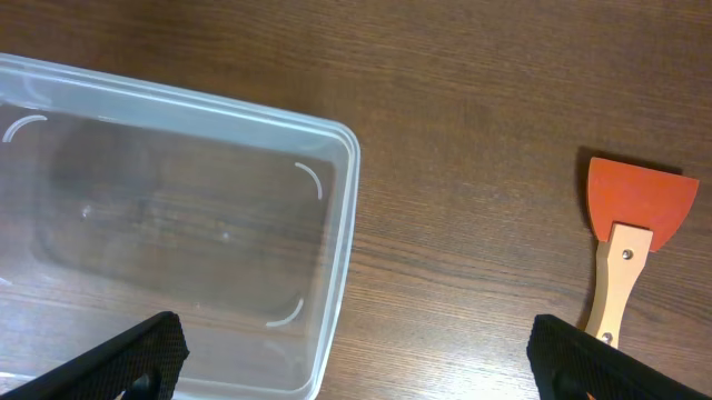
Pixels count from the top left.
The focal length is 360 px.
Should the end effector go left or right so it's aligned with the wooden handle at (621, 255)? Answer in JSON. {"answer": "right"}
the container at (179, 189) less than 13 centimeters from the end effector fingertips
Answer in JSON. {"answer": false}
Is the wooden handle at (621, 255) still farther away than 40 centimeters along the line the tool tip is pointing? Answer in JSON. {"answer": false}
